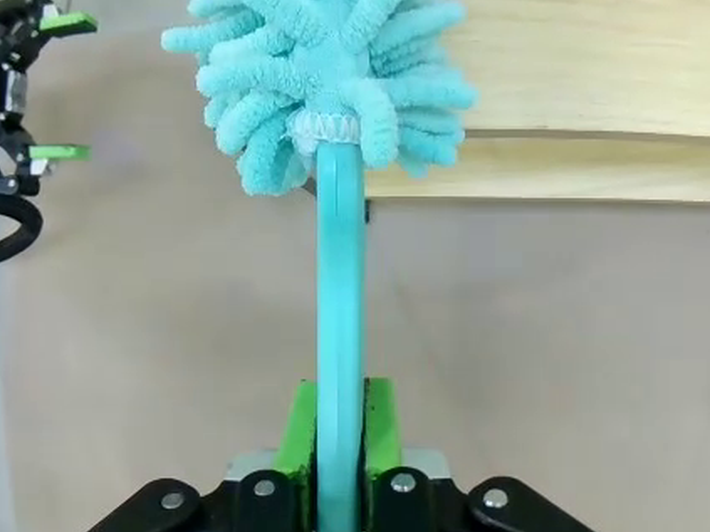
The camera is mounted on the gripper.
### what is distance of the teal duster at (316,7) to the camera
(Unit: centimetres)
approx. 12.2 cm

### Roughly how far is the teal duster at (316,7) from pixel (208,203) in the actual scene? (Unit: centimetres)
approx. 48.1 cm

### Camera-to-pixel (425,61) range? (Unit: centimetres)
approx. 12.9 cm

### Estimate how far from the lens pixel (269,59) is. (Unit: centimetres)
approx. 12.4 cm

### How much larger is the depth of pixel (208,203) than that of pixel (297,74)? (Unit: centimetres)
approx. 46.0 cm

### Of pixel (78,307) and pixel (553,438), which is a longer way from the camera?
pixel (78,307)

